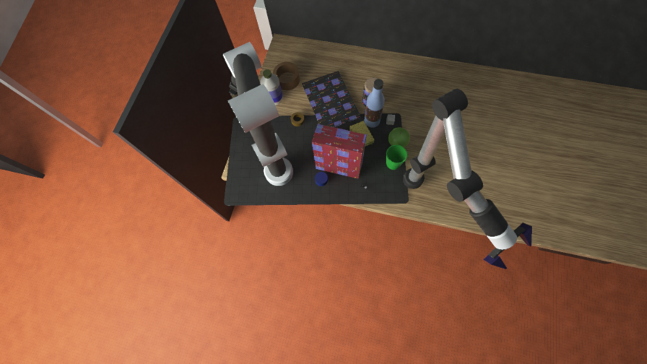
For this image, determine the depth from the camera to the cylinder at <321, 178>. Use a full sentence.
The distance from the camera to the cylinder at <321, 178> is 1.19 m.
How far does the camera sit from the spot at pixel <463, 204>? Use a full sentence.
The camera is separated from the spot at pixel <463, 204> by 1.16 m.
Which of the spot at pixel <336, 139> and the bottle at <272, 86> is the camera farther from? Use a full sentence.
From the camera's viewpoint, the farther of the spot at pixel <336, 139> and the bottle at <272, 86> is the bottle at <272, 86>.
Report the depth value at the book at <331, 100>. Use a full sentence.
From where the picture was taken, the book at <331, 100> is about 1.32 m away.
